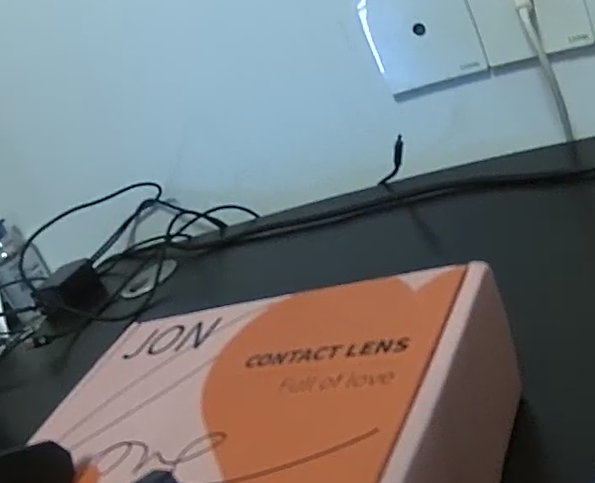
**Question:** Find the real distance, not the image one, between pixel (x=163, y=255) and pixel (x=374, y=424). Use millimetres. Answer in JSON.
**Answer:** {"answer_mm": 474}

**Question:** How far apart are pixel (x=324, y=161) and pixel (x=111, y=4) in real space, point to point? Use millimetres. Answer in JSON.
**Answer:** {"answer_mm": 279}

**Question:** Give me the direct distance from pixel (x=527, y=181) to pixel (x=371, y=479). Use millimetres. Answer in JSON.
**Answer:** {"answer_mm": 324}

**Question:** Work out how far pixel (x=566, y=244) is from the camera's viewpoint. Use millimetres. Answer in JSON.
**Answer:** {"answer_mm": 310}

